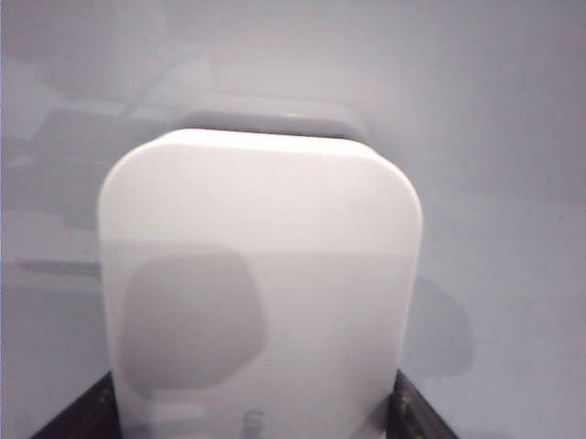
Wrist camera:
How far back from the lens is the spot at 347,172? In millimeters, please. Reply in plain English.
The z-distance from the camera to the spot at 347,172 is 74 mm.
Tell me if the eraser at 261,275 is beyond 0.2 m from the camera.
no
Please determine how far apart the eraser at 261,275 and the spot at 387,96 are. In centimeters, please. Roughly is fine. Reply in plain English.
The direct distance between the eraser at 261,275 and the spot at 387,96 works out to 5 cm.
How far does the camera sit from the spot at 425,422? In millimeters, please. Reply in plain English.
Measured from the camera, the spot at 425,422 is 79 mm away.
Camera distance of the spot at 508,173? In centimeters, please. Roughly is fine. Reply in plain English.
In camera coordinates, the spot at 508,173 has a depth of 11 cm.
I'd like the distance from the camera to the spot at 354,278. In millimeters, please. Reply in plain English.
The camera is separated from the spot at 354,278 by 80 mm.
